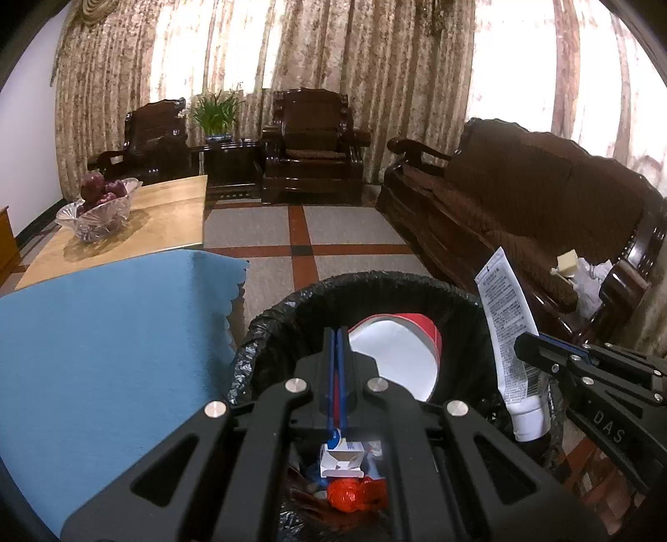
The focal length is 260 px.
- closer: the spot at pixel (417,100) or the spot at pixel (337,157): The spot at pixel (337,157).
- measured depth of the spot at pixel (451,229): 1.11 metres.
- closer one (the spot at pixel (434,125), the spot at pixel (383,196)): The spot at pixel (383,196).
